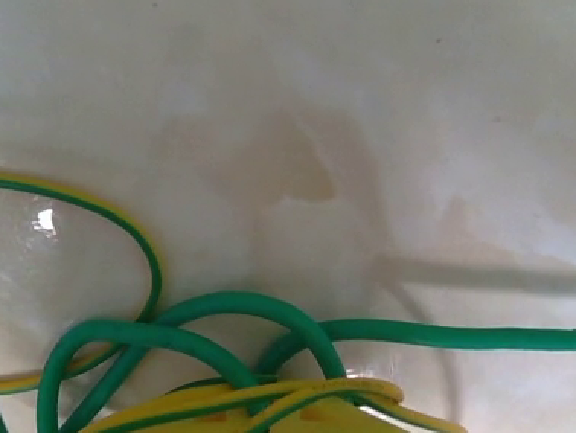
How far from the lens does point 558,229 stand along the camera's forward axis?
0.088 m

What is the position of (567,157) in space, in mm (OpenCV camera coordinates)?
(38, -8, 83)

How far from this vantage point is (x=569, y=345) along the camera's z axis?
96 millimetres

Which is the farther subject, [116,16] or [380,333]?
[380,333]

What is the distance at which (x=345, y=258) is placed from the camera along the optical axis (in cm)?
8.7

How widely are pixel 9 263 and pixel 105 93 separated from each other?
2.9cm

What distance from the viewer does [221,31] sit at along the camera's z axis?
7.2 centimetres

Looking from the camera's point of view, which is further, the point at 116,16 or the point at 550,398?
the point at 550,398

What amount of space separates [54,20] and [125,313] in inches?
1.65

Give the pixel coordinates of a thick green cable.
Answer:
[240,302]

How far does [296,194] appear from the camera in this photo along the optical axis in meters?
0.082

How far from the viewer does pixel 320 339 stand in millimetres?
88

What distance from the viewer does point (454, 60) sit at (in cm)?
7.6

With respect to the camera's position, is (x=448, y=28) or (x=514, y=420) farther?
(x=514, y=420)

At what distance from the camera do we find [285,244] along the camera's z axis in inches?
3.35

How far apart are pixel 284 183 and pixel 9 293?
4.2cm

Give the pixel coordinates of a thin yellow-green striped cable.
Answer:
(108,209)

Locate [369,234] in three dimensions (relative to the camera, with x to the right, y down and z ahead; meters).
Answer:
(0.011, 0.002, 0.086)

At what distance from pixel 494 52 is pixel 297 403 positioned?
5.3 cm
